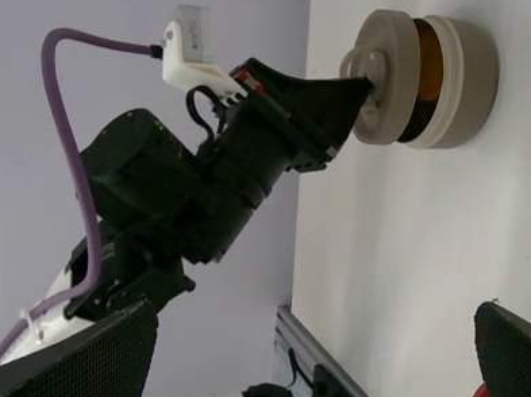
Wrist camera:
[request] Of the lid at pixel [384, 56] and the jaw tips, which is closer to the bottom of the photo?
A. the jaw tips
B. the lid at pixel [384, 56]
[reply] A
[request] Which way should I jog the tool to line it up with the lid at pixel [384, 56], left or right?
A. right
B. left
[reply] A
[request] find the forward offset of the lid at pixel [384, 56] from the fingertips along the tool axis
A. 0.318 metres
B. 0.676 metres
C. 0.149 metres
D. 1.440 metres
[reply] A
